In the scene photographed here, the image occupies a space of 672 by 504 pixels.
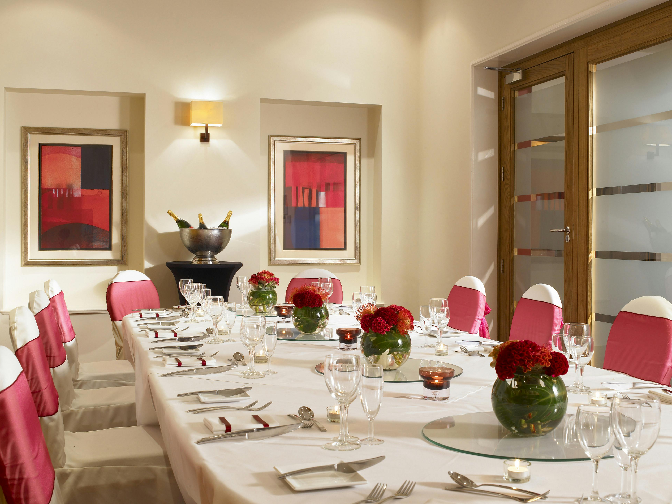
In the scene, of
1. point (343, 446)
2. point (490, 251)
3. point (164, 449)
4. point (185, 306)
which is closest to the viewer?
point (343, 446)

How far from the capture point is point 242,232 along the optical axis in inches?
217

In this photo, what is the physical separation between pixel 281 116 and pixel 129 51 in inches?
57.9

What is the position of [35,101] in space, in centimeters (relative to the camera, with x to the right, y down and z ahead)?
(-267, -133, 533)

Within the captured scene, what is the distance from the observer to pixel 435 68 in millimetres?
5588

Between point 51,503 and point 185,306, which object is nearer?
point 51,503

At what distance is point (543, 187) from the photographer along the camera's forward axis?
179 inches

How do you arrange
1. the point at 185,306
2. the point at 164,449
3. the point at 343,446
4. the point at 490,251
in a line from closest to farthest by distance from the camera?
the point at 343,446
the point at 164,449
the point at 185,306
the point at 490,251

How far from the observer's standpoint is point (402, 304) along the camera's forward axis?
5.91m

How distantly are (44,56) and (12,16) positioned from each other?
40 cm

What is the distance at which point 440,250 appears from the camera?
5561 millimetres

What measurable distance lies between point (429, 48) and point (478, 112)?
42.3 inches

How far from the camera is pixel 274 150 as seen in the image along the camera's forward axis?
5840 mm

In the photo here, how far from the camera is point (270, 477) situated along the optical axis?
43.2 inches

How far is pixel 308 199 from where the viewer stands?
594 centimetres

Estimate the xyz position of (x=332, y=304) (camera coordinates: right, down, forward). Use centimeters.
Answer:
(-2, 32, 367)

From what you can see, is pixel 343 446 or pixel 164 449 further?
pixel 164 449

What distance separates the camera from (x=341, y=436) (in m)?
1.25

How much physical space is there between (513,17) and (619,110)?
1147 millimetres

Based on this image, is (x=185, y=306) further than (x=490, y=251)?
No

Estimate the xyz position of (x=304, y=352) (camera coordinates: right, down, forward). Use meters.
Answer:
(-0.12, 0.38, 2.27)

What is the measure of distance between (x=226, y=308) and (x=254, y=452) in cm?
146

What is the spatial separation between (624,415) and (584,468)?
0.25m
